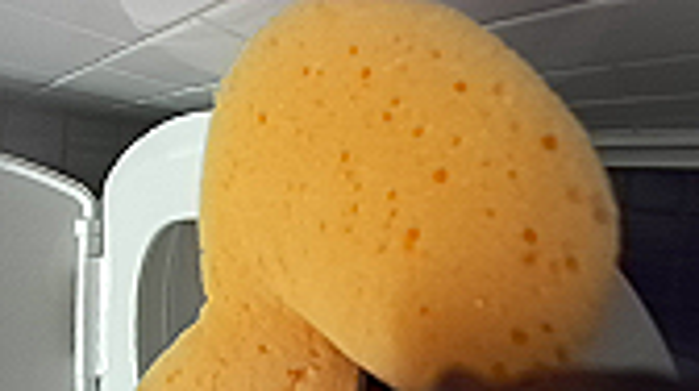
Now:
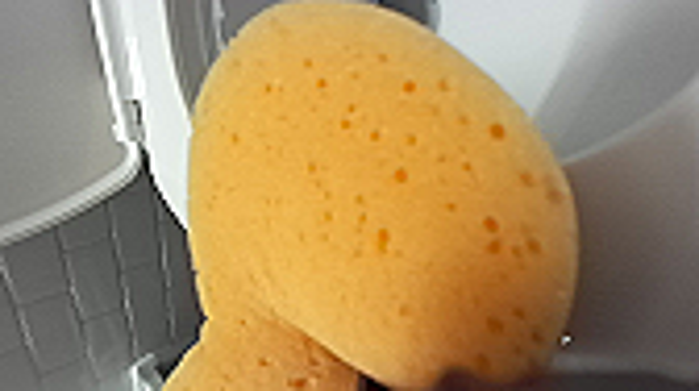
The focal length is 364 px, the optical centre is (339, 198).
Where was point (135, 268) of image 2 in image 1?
out of view
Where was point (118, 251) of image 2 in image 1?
out of view
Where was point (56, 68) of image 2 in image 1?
[34, 343]
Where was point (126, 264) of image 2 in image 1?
out of view
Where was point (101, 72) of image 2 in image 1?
[74, 341]
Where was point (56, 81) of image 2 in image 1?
[30, 354]
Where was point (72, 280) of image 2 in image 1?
out of view
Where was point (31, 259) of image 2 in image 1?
out of view
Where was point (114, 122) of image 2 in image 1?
[74, 384]
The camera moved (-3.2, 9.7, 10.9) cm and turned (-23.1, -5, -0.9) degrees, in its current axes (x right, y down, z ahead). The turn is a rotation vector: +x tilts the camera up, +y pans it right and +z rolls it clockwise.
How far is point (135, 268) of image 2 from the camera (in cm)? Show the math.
In image 1: out of view, so can't triangulate
Depth ≈ 71.8 cm
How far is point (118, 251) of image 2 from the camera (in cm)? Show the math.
In image 1: out of view, so can't triangulate
Depth ≈ 68.4 cm
